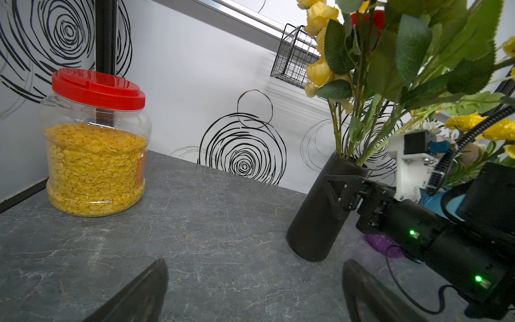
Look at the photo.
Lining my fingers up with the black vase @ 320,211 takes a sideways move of 12.6 centimetres right.
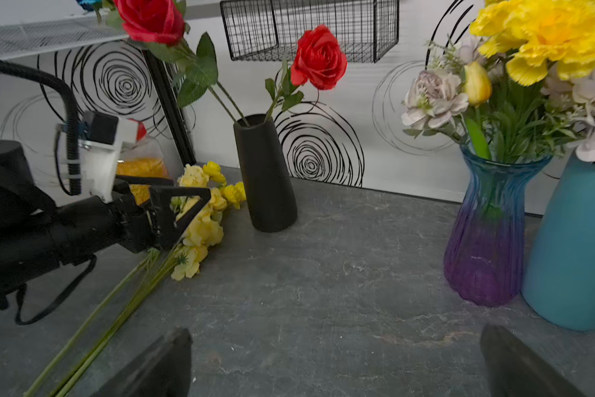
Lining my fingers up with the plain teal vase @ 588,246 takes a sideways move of 28.0 centimetres right.
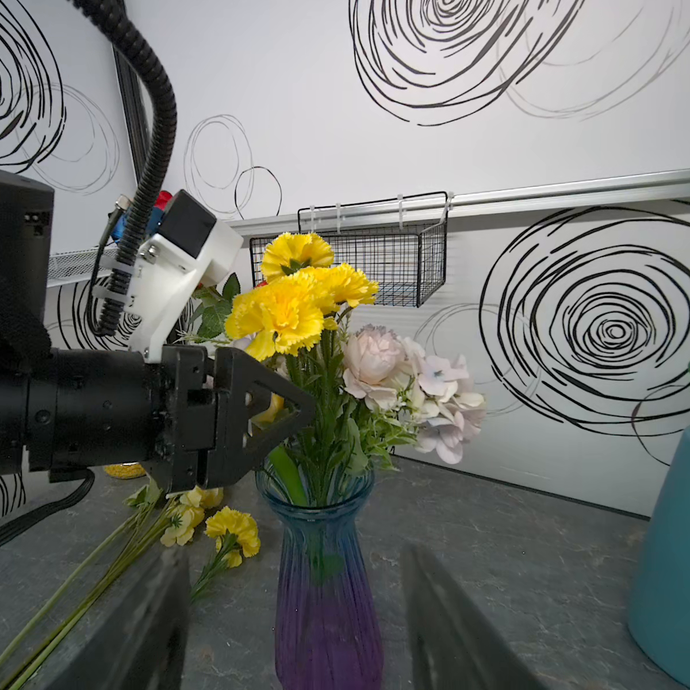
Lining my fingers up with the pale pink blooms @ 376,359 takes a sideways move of 5.8 centimetres right.
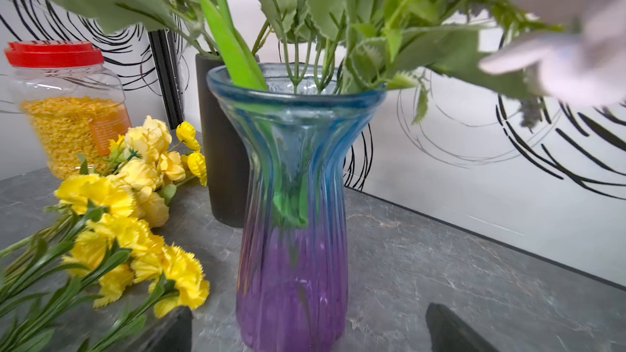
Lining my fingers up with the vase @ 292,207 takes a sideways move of 1.2 centimetres left.
